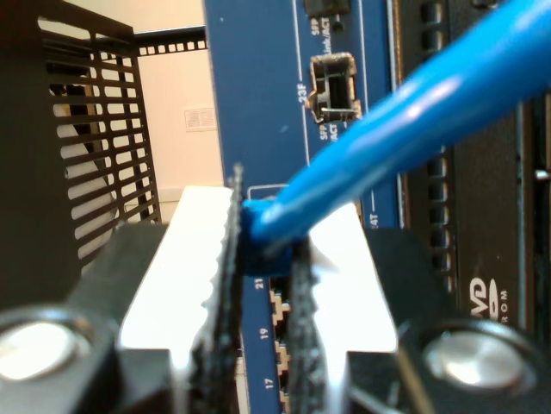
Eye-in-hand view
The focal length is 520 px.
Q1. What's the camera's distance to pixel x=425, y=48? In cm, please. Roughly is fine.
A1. 12 cm.

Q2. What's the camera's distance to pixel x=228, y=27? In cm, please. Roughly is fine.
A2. 13 cm.

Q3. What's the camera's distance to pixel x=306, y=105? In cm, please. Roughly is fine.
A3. 13 cm.

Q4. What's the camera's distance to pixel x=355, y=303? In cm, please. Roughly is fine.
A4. 7 cm.

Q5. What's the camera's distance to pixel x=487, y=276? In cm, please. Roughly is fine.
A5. 13 cm.

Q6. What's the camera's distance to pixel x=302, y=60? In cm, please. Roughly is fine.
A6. 13 cm.

